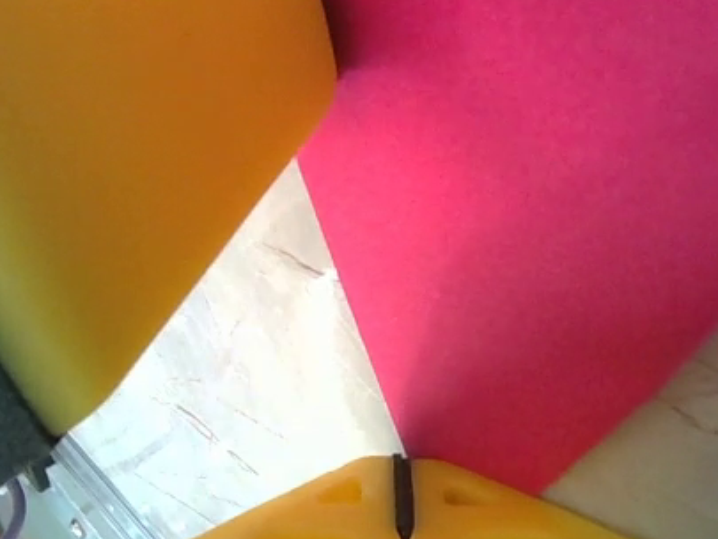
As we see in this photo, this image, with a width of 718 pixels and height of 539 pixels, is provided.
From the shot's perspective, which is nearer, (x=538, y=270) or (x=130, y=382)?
(x=538, y=270)

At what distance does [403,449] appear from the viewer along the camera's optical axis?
0.095 m

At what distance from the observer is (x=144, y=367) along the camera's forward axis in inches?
6.43

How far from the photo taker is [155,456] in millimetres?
194

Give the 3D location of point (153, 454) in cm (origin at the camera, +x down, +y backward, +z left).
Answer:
(5.0, -19.4, 5.5)

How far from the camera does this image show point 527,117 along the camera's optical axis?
2.14 inches

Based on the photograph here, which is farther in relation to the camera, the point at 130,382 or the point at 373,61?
the point at 130,382

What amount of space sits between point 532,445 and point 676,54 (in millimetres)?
44

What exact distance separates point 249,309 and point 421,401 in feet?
0.119

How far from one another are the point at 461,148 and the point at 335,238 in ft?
0.078

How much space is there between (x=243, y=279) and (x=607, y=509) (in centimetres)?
6.0

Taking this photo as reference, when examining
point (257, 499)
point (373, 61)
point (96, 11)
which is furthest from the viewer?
point (257, 499)

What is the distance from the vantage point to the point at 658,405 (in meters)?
0.060

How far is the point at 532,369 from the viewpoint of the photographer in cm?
6.8

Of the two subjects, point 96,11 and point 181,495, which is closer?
point 96,11

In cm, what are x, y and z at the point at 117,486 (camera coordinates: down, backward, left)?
(7.6, -25.1, 8.4)

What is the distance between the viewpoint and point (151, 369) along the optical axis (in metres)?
0.160

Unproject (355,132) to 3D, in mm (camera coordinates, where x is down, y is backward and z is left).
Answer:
(-14, -70, 0)

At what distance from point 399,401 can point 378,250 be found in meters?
0.022

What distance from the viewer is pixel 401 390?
8.6cm

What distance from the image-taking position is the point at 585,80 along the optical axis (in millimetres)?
49

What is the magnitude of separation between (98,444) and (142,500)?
0.087 feet

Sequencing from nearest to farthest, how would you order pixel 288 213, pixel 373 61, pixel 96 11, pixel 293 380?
pixel 96 11 → pixel 373 61 → pixel 288 213 → pixel 293 380
